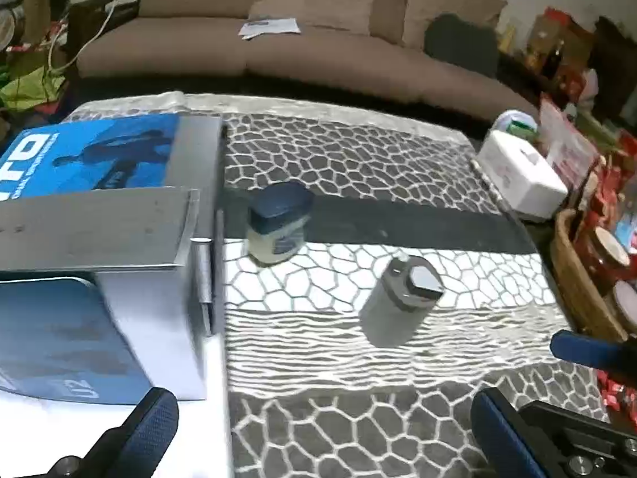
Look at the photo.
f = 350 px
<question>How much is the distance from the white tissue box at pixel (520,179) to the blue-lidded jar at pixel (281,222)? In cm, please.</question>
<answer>44 cm</answer>
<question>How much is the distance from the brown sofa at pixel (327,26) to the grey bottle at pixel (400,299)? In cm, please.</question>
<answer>144 cm</answer>
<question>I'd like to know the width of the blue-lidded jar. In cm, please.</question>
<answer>6 cm</answer>
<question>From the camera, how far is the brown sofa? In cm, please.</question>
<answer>118 cm</answer>
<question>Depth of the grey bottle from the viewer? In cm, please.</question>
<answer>29 cm</answer>
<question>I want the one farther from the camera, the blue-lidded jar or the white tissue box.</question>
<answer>The white tissue box</answer>
